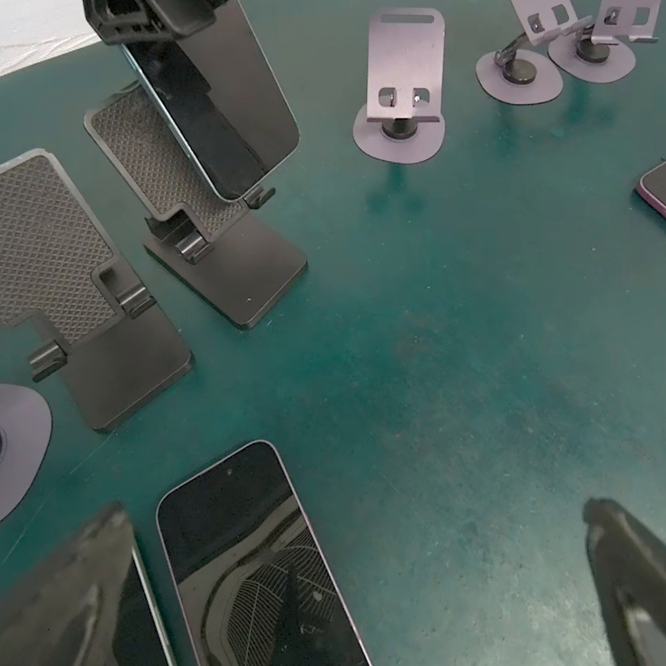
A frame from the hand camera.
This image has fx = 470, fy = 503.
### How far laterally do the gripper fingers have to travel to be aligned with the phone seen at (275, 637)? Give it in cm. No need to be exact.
Close to 4 cm left.

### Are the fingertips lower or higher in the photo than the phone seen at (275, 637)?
In the photo, the fingertips appear higher than the phone seen at (275, 637).

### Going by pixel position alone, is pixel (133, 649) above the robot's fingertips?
No.

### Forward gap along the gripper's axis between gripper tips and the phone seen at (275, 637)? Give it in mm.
67 mm or so.

